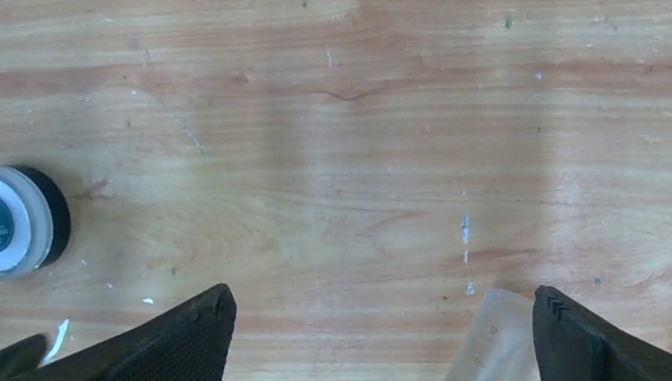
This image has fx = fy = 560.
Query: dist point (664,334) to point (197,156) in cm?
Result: 26.5 cm
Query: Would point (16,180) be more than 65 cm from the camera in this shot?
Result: no
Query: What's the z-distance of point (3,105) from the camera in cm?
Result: 35.4 cm
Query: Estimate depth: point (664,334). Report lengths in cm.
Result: 25.8 cm
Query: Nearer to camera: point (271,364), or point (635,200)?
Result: point (635,200)
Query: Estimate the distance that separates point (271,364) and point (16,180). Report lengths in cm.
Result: 17.5 cm
